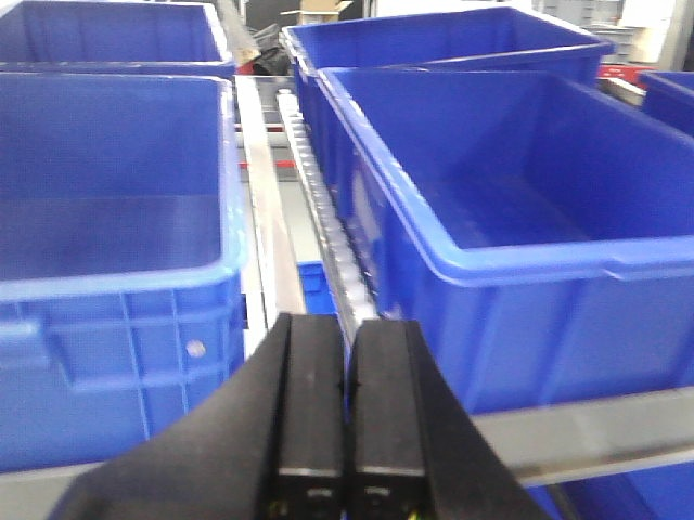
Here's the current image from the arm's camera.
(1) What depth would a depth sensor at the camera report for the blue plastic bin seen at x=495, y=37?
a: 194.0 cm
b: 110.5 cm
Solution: b
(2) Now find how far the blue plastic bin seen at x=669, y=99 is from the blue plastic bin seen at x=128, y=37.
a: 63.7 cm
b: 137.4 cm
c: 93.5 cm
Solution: c
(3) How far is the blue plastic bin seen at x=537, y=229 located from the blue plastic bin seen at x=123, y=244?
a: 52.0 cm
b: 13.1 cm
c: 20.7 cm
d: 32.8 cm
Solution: a
